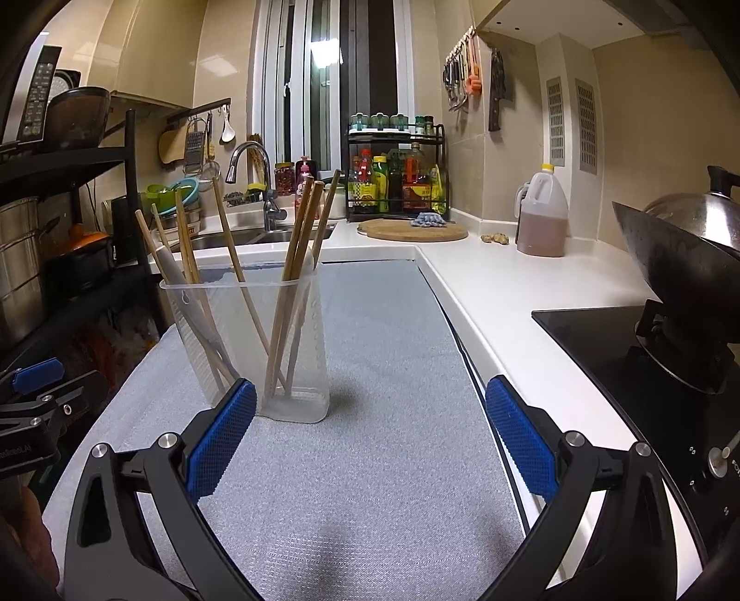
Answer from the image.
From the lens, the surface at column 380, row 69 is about one thousand fourteen millimetres away.
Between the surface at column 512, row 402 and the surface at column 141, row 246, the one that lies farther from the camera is the surface at column 141, row 246.
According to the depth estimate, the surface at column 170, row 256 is one hundred ninety-nine millimetres from the camera.
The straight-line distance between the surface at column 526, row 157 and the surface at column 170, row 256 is nine hundred ten millimetres.
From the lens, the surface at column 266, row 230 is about one thousand one hundred eleven millimetres away.
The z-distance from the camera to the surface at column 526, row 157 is six hundred ninety millimetres.
